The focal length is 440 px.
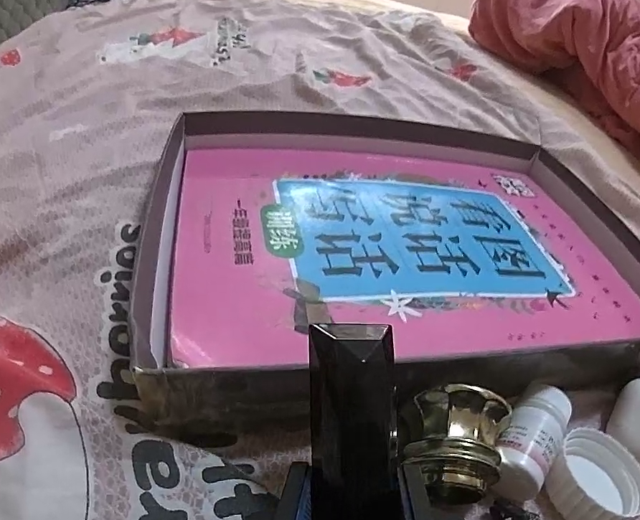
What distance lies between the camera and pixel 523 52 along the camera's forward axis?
899mm

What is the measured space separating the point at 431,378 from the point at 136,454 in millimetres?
106

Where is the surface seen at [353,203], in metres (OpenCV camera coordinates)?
(0.020, -0.036, 0.274)

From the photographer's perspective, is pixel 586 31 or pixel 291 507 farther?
pixel 586 31

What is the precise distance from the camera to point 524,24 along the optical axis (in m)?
0.841

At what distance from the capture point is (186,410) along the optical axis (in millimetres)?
135

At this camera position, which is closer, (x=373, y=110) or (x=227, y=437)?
(x=227, y=437)

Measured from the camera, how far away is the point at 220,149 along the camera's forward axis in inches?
12.19

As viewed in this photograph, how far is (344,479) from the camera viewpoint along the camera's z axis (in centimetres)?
9.9

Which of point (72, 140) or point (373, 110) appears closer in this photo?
point (72, 140)

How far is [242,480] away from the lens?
131 millimetres

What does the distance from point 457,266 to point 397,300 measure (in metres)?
0.051

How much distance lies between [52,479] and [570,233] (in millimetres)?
349

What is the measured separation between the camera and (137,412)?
0.472ft

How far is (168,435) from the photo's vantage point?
13.8cm

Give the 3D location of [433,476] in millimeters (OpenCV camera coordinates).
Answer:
(38, 71, 131)

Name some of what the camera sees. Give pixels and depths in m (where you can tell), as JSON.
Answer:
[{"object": "pink book", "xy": [252, 272], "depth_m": 0.212}, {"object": "tall black faceted bottle", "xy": [353, 429], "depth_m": 0.101}, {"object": "strawberry-print bedsheet", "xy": [8, 214], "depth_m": 0.220}, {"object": "small white pill bottle", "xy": [532, 440], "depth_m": 0.144}, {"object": "gold flared cap", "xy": [457, 444], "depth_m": 0.134}, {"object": "white ribbed lid", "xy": [597, 490]}]

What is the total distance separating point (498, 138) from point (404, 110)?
12.7 centimetres
